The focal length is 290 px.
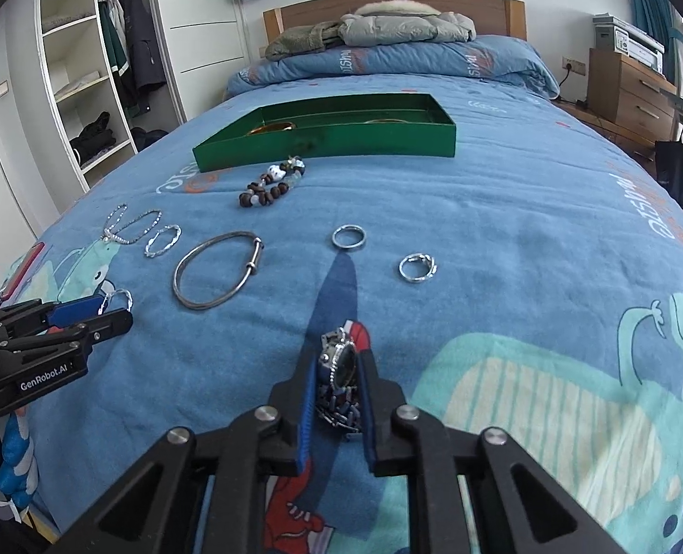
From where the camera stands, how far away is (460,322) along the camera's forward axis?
5.01 inches

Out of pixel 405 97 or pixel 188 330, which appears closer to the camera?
pixel 188 330

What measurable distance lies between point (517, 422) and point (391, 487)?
5.7 cm

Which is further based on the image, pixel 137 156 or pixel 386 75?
pixel 386 75

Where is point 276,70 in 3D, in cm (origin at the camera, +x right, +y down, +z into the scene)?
(-30.6, -98.9, 109.8)

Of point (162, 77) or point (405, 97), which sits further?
point (162, 77)

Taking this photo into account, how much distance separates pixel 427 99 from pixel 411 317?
16.55 inches

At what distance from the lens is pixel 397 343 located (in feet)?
0.409

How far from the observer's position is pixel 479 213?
7.27 inches

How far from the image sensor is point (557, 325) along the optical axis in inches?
4.55

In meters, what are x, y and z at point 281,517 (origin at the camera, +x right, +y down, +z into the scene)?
(-0.022, 0.089, 0.078)

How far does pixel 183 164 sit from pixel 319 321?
383 millimetres

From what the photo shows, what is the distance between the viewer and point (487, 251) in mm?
158

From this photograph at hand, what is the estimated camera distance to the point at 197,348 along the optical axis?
0.451ft

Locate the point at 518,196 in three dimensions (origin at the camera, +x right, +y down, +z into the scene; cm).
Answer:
(14.5, -6.7, 19.9)

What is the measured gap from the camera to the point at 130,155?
1.066 meters

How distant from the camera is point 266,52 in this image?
103.9 centimetres

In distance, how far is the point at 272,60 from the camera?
3.563ft

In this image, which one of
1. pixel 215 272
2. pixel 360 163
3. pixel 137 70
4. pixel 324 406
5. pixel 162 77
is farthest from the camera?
pixel 162 77

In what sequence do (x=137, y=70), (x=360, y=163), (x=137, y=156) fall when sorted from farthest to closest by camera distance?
(x=137, y=70)
(x=137, y=156)
(x=360, y=163)

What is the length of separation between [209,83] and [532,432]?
75.82 inches

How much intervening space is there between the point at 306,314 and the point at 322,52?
4.518 feet

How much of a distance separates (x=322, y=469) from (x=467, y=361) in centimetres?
7.5
